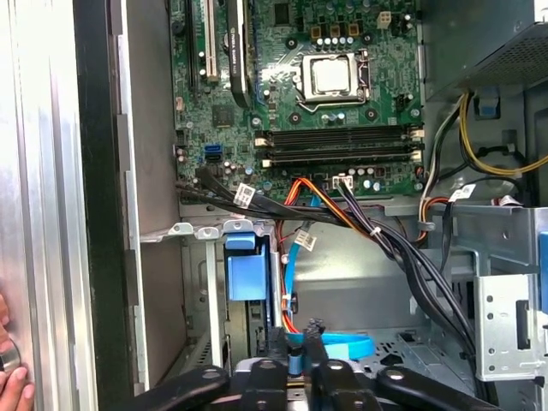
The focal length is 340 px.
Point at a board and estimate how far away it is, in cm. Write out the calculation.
Pixel: (208, 116)
Opposite edges: (174, 100), (419, 100)
Apparent size = 419 - 174 = 245 px
Actual size ≈ 24.3 cm
Distance from the camera = focal length · actual size / apparent size = 340 · 24.3 / 245 = 33.7 cm
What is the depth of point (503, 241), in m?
0.220
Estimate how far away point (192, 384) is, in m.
0.098
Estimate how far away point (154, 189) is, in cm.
26.8
